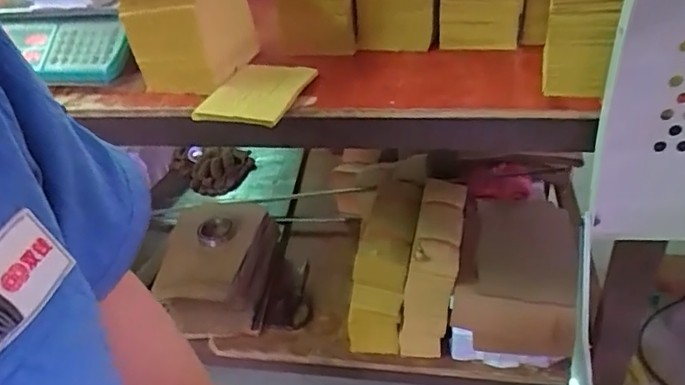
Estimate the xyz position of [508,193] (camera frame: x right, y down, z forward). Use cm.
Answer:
(32.2, 0.2, 108.1)

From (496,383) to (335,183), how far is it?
1.915ft

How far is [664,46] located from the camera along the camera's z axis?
470mm

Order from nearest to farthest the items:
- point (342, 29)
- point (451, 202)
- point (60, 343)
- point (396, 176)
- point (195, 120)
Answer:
point (60, 343)
point (195, 120)
point (342, 29)
point (451, 202)
point (396, 176)

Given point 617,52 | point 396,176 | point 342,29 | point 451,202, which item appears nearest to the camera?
point 617,52

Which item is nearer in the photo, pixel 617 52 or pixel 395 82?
pixel 617 52

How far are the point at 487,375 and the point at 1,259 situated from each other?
3.062 ft

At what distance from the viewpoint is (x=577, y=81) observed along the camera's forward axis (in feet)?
2.274

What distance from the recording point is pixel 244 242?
3.751ft

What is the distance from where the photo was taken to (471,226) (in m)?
1.003

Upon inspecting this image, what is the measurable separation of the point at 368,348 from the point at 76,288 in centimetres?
87.5

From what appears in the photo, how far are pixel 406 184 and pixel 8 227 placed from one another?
0.983 metres

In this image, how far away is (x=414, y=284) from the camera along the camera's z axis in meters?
0.918

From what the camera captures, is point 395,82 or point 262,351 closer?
point 395,82

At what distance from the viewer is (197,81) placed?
0.783 meters

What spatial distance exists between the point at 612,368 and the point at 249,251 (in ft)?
2.265

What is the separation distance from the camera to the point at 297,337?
1.080 metres

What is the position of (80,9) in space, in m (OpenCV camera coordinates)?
(-0.388, -0.271, 0.826)

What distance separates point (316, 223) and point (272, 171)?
0.262 meters

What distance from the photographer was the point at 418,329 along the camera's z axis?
97.9cm

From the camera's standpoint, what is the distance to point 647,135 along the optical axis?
518mm

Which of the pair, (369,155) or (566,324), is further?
(369,155)

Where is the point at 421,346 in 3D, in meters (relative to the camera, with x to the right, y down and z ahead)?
(0.142, 0.276, 1.002)
